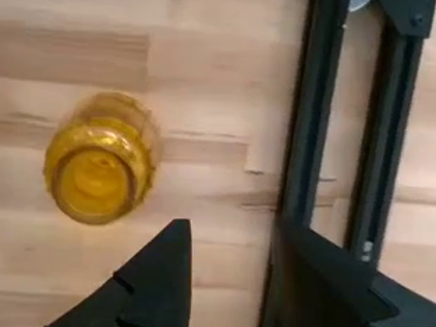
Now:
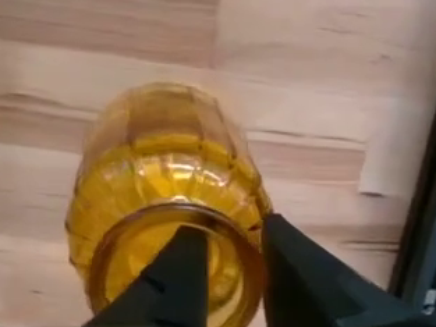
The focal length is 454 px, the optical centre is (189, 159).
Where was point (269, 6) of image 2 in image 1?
[179, 53]
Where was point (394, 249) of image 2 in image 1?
[273, 209]
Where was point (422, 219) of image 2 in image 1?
[287, 187]
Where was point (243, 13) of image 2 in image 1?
[163, 58]
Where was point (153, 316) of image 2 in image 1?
on the gripper
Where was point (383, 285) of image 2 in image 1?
[267, 234]
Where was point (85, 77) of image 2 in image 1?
[63, 100]
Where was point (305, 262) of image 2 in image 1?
on the gripper
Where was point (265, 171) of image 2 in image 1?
[183, 159]
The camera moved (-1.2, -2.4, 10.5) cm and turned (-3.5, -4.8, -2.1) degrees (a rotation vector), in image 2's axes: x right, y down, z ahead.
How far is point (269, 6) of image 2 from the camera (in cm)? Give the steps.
Match in image 1: (179, 53)
Lens distortion: small
With the camera's turn undone = (179, 53) rotated by (3.5, 4.8, 2.1) degrees = (222, 23)
Parallax in x = 222 - 269 = -47 px
Pixels from centre = 222 - 189 = 33 px
Depth = (focal length × move right - pixels from centre × move ahead) / parallax = (454 × (-1.2) - 33 × 10.5) / (-47) = (-544.8 - 346.5) / (-47) = -891.3 / (-47) = 19.0 cm
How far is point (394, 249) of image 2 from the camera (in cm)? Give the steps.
Match in image 1: (273, 209)
Lens distortion: small
With the camera's turn undone = (273, 209) rotated by (3.5, 4.8, 2.1) degrees = (311, 186)
Parallax in x = 311 - 394 = -83 px
Pixels from centre = 311 - 189 = 122 px
Depth = (focal length × move right - pixels from centre × move ahead) / parallax = (454 × (-1.2) - 122 × 10.5) / (-83) = (-544.8 - 1281) / (-83) = -1825.8 / (-83) = 22.0 cm
